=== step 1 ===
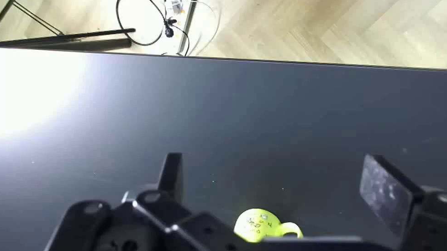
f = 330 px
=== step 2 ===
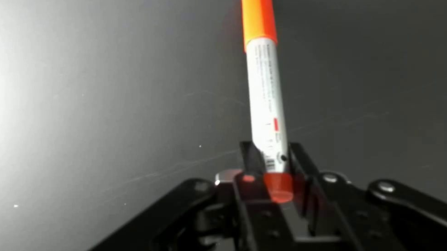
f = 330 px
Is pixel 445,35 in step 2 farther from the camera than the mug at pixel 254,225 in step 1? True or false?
false
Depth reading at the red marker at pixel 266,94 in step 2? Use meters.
0.17
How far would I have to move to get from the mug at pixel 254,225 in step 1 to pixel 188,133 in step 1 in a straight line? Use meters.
0.19
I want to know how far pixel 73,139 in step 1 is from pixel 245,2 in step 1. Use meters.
0.89
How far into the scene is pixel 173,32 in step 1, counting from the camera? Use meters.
1.36
